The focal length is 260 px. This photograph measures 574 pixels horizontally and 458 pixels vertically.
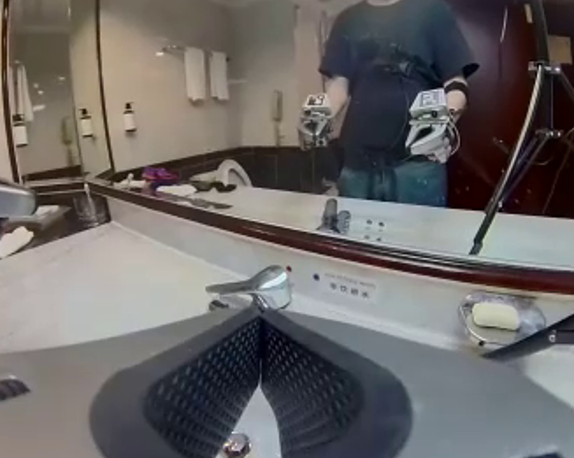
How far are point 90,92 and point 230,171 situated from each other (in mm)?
997

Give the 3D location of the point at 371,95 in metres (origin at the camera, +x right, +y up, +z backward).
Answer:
(0.299, 0.447, -0.821)

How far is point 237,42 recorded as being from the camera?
1.743 meters

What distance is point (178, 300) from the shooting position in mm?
479

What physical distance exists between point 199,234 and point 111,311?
24.0 centimetres

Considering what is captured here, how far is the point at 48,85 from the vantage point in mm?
901

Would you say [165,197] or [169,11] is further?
[169,11]

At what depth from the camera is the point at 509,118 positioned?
3.522ft

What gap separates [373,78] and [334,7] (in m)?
1.406

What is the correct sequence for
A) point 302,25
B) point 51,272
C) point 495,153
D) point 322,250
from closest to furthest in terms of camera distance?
point 322,250 → point 51,272 → point 495,153 → point 302,25

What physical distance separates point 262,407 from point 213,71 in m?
1.914

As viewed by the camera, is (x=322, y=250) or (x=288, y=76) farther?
(x=288, y=76)

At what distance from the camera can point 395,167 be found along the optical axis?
897mm

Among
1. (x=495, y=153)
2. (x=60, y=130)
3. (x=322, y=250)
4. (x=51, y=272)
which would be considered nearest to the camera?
(x=322, y=250)

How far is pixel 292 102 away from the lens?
70.31 inches

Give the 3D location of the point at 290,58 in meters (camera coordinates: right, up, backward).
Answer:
(0.043, 1.211, -1.654)

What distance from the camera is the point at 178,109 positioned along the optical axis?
4.983 feet

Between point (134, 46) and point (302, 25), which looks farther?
point (302, 25)

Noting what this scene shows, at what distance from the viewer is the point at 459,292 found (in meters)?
0.333

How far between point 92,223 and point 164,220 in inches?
16.88

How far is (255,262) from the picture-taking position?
20.16 inches

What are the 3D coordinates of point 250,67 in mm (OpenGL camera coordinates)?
(-275, 1240, -1790)

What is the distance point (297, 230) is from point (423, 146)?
15.87 inches
